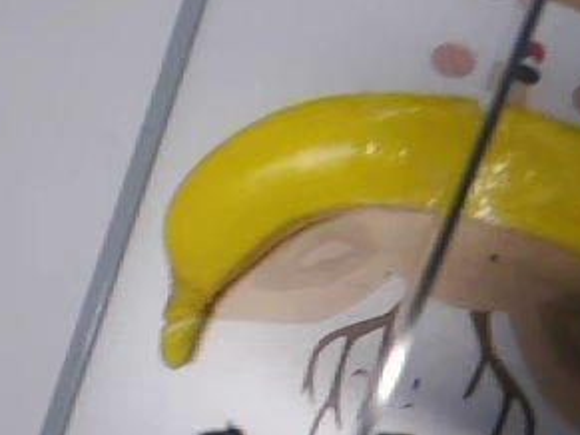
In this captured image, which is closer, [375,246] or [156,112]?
[375,246]

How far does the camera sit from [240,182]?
0.275 meters

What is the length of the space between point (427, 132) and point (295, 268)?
6.6 centimetres

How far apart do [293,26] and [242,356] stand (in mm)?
104

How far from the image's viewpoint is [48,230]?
12.81 inches

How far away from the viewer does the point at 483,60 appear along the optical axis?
29.5cm

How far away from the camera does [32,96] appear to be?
1.080ft

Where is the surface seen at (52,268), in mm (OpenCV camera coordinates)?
(-79, 17, 324)

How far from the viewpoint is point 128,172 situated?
0.319 m

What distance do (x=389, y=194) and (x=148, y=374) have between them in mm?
103

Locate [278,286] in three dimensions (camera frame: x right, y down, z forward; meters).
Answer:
(-0.004, 0.021, 0.304)

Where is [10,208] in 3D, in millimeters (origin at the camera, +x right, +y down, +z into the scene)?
(-94, -3, 329)

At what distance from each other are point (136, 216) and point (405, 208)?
0.096 m

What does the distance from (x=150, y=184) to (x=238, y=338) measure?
0.058 m

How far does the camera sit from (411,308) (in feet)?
0.965

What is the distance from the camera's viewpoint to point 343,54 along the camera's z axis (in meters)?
0.304

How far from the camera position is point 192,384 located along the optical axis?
1.010ft

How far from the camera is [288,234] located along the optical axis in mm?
293

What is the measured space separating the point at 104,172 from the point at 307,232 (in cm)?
7.2
